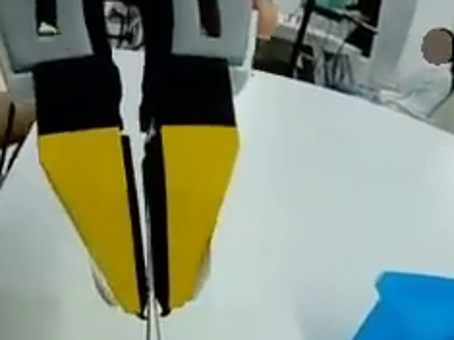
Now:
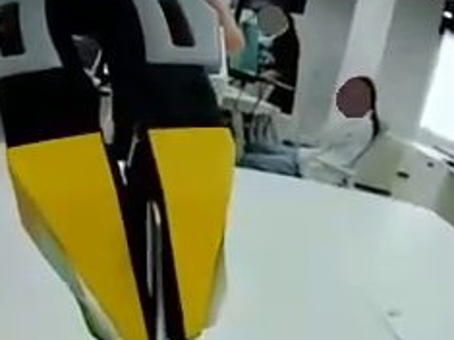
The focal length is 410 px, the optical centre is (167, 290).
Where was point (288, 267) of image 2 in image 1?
[433, 191]
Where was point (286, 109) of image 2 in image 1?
[366, 52]
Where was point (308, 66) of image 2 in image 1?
[388, 13]
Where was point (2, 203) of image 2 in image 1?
hidden
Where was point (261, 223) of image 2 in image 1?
[397, 149]
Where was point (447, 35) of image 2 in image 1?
out of view
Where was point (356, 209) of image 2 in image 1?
out of view
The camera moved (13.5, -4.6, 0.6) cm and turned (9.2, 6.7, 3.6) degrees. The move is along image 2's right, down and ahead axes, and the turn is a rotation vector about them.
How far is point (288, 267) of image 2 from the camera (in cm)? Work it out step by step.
In image 1: (433, 191)
Lens distortion: too large to triangulate
Depth ≈ 48.7 cm
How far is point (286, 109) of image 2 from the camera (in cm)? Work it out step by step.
In image 1: (366, 52)
Lens distortion: too large to triangulate
Depth ≈ 244.1 cm
